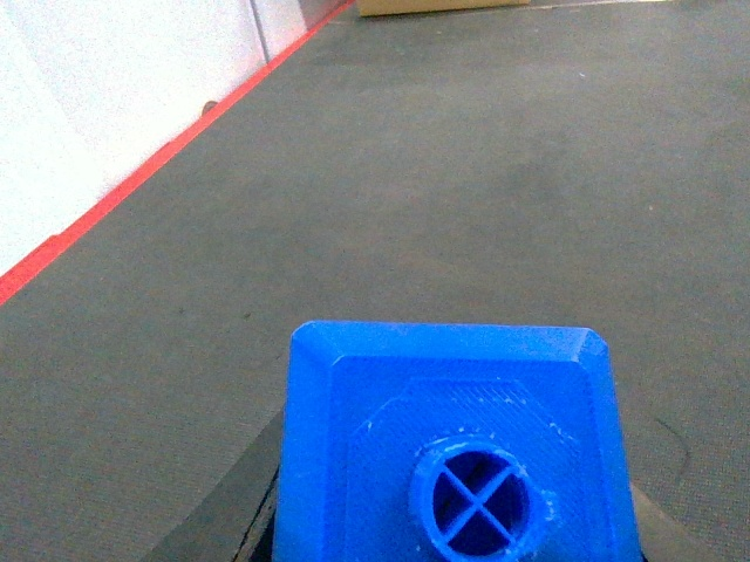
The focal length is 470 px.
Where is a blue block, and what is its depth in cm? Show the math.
Position in the image: (454, 444)
Edge pixels: (284, 441), (621, 441)
Span in pixels = 621 − 284 = 337 px
Physical span ≈ 4.6 cm
Distance from the camera = focal length × physical span / span in pixels = 470 × 4.6 / 337 = 6.4 cm
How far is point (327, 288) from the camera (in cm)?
44.7
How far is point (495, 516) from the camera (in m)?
0.064
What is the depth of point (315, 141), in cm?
71.7
